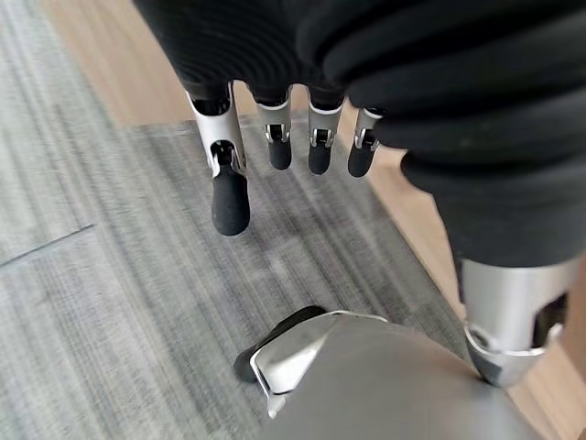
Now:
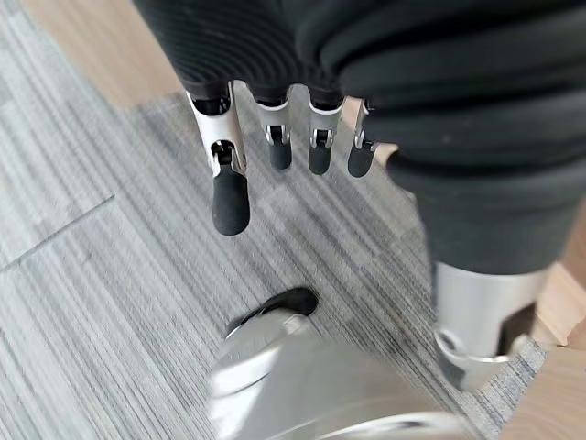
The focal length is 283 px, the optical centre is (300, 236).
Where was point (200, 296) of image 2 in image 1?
[182, 363]
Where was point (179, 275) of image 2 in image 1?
[160, 333]
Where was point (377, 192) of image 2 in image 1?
[395, 261]
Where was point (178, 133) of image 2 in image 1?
[184, 163]
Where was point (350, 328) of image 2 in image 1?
hidden
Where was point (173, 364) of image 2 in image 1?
out of view
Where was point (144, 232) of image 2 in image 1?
[123, 273]
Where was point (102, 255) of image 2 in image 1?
[64, 296]
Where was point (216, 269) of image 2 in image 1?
[206, 329]
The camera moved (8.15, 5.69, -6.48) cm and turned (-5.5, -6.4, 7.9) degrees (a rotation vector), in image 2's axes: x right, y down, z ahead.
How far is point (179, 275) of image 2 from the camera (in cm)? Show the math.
Same point in image 1: (160, 333)
Lens distortion: small
With the camera's turn undone = (160, 333) rotated by (5.5, 6.4, -7.9) degrees = (212, 315)
Shift in y = 315 - 275 = 40 px
Pixels from centre = 315 - 236 = 79 px
Depth = (focal length * move down - pixels from centre * move ahead) / shift = (283 * 5.69 - 79 * (-6.48)) / 40 = (1610.27 - (-511.92)) / 40 = 2122.19 / 40 = 53.1 cm
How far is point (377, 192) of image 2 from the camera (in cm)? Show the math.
Same point in image 1: (395, 261)
Lens distortion: small
With the camera's turn undone = (395, 261) rotated by (5.5, 6.4, -7.9) degrees = (432, 218)
Shift in x = 432 - 377 = 55 px
Pixels from centre = 432 - 300 = 132 px
Depth = (focal length * move right - pixels from centre * move ahead) / shift = (283 * 8.15 - 132 * (-6.48)) / 55 = (2306.45 - (-855.36)) / 55 = 3161.81 / 55 = 57.5 cm
